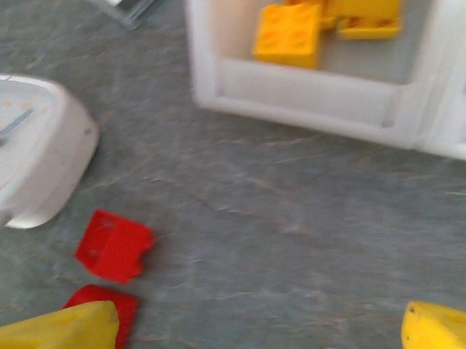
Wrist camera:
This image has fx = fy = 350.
Operator: If a strip of tape covers one side edge of the picture far enough to hide the red lego at (114,244) but not the clock, which edge is it on: right or left?
[A] left
[B] right
Robot: B
Operator: In the camera image, which way does the gripper travel when it goes straight from the clock over to the red lego at (114,244): left or right?
[A] right
[B] left
Robot: A
Operator: If the screen darkens row by row starting at the bottom, which of the clock or the red lego at (114,244) goes dark first?
[A] the red lego
[B] the clock
Robot: A
